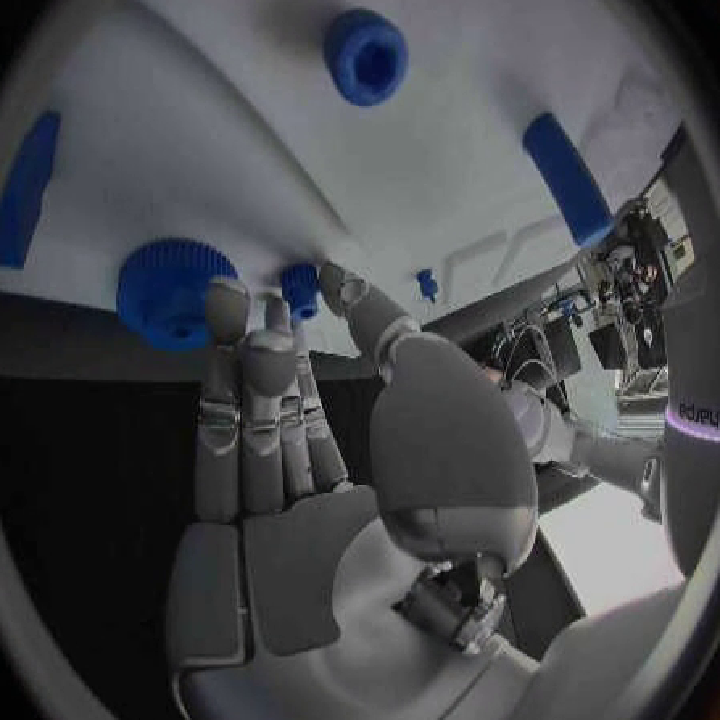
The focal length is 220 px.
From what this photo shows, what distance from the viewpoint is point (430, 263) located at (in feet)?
0.504

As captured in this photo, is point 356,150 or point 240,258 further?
point 240,258

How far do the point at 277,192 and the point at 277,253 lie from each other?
32mm

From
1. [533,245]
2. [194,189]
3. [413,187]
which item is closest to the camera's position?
[194,189]

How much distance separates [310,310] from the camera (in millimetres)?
120

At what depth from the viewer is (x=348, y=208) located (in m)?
0.072

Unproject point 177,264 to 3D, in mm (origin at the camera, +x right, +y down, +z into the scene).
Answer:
(-68, -29, 61)

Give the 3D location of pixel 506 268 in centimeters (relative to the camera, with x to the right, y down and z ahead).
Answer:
(15.4, -7.7, 19.0)

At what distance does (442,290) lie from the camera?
20.9 cm

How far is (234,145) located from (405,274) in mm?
134

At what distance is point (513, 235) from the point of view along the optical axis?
141 mm

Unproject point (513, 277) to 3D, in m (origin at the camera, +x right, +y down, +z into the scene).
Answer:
(0.198, -0.085, 0.233)

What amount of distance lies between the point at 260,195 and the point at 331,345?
196 mm

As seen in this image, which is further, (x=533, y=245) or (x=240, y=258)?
(x=533, y=245)

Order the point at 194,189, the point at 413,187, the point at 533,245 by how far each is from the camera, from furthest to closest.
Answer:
1. the point at 533,245
2. the point at 413,187
3. the point at 194,189

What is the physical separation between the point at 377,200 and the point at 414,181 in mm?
15

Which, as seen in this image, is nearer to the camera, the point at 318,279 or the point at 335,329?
the point at 318,279

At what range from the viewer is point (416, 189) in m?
0.072

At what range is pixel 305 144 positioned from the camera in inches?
1.76

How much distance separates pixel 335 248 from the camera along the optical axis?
10.9cm

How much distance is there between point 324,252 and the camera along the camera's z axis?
0.355 feet

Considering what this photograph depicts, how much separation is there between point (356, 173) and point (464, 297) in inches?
9.06

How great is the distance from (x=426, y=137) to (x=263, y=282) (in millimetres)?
97
